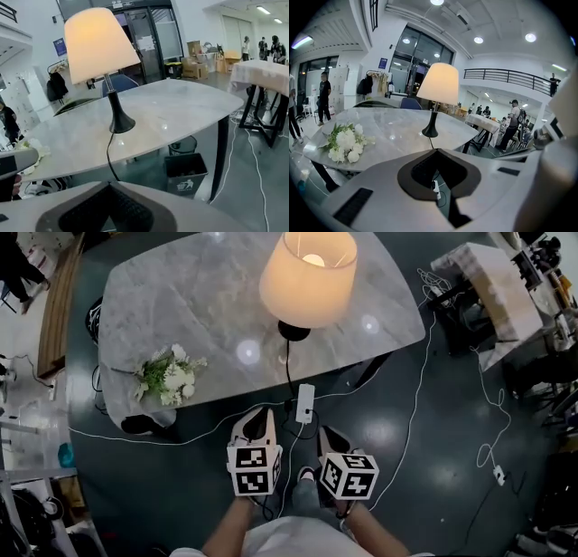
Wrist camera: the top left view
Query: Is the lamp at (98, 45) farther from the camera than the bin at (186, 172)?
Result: No
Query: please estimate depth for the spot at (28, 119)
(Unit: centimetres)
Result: 217.2 centimetres
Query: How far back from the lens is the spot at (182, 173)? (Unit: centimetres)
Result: 86.5 centimetres
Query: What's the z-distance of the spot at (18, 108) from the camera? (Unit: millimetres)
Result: 1972 millimetres
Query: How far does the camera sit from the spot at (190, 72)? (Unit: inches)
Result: 140.3 inches
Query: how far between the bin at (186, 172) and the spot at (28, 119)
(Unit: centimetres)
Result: 375.3 centimetres
